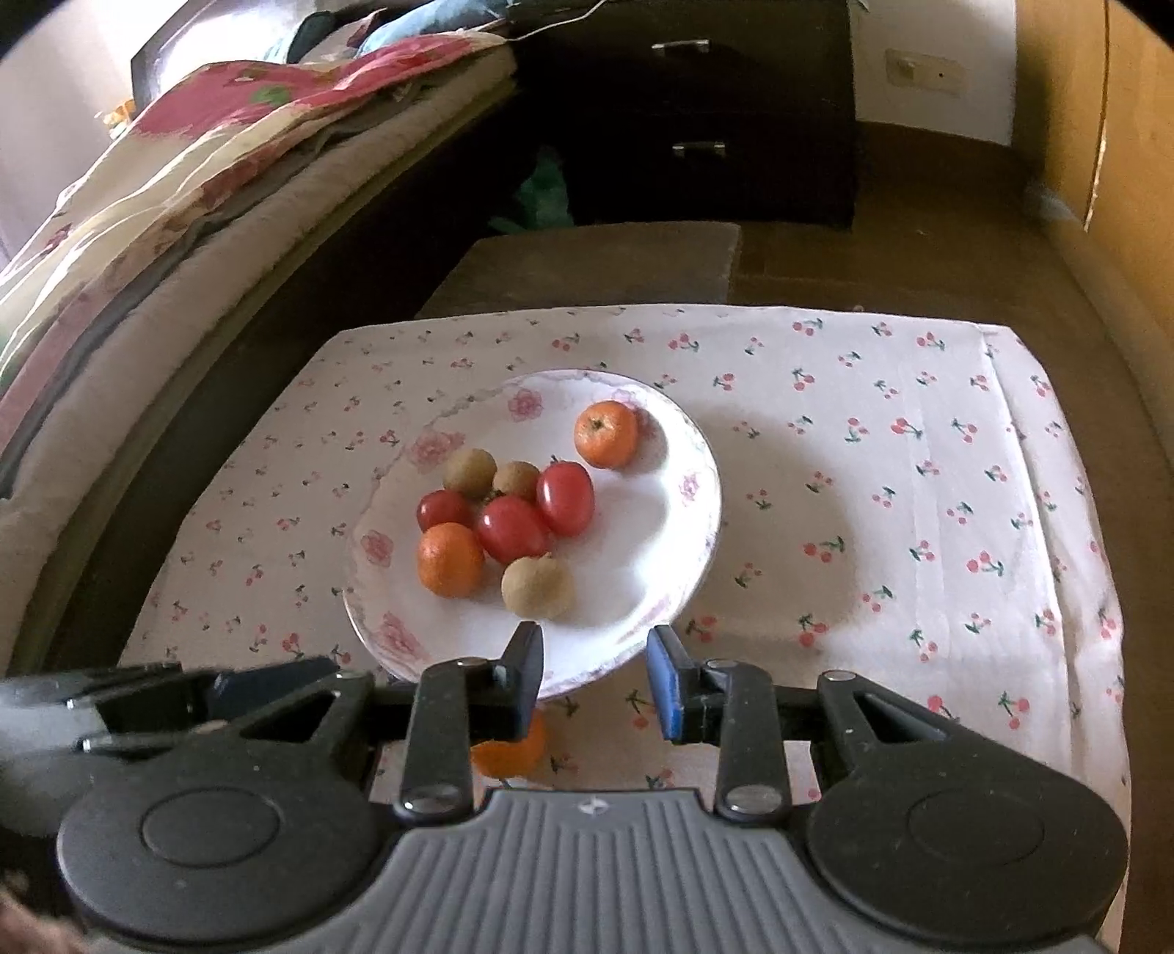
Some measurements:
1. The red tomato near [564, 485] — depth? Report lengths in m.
About 0.254 metres.
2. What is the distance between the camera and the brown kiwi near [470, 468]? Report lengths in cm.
About 27.9 centimetres.
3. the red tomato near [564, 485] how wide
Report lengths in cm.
About 2.7 centimetres.
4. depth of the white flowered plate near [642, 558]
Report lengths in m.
About 0.249 metres.
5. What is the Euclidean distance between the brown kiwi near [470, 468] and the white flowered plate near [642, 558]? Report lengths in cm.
About 10.1 centimetres.
